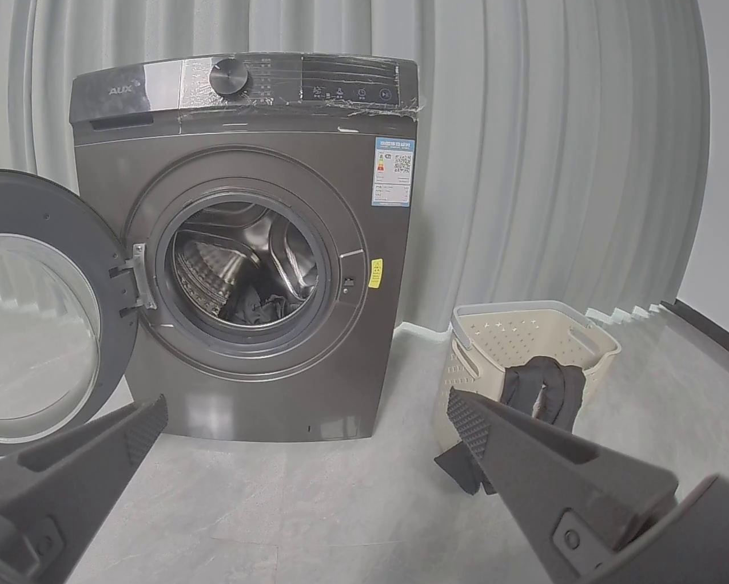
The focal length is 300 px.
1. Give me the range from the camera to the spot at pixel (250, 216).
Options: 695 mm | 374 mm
695 mm
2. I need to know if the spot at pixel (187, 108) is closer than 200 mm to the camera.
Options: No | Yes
No
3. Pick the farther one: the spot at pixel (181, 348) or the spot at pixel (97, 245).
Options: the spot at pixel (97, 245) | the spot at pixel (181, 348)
the spot at pixel (181, 348)
